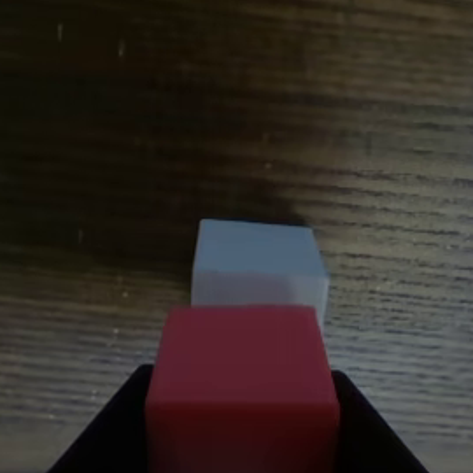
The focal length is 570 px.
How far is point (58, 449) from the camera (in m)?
0.070
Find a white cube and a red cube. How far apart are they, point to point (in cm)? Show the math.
White cube: pixel (256, 263), depth ≈ 11.1 cm
Red cube: pixel (240, 400), depth ≈ 7.7 cm
Difference across the image ≈ 1.5 cm
Depth difference = 11.1 − 7.7 = 3.4 cm
Distance = √(difference across the image² + depth difference²) = √(1.5² + 3.4²) = 3.7 cm
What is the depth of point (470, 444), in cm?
15.1
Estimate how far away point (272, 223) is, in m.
0.131
